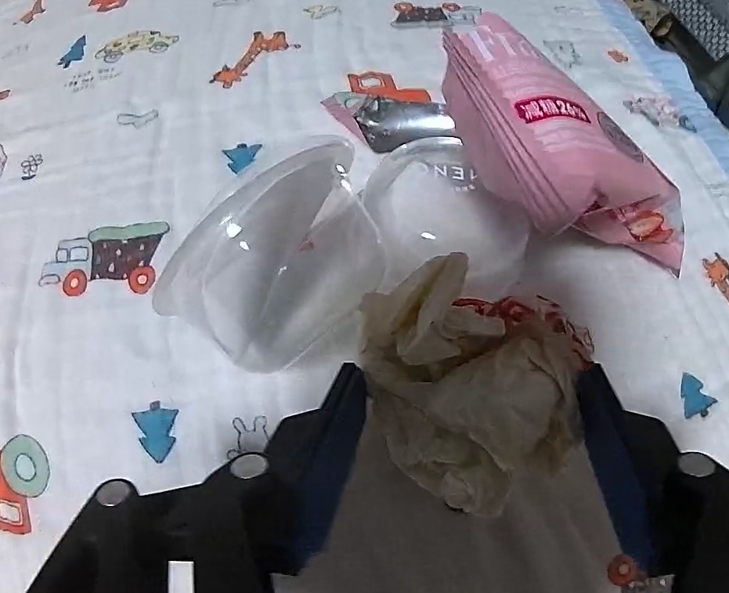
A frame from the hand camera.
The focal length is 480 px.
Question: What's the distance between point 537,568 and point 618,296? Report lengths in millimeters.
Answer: The vector from point 537,568 to point 618,296 has a length of 101 millimeters.

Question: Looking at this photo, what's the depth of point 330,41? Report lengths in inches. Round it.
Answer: Looking through the camera, point 330,41 is about 9 inches away.

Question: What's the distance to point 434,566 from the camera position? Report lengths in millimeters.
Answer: The depth of point 434,566 is 120 millimeters.

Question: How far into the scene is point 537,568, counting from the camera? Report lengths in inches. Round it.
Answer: Point 537,568 has a depth from the camera of 5 inches.

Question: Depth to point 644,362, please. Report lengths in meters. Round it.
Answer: From the lens, point 644,362 is about 0.15 meters away.

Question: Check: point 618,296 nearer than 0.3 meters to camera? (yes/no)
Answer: Yes.

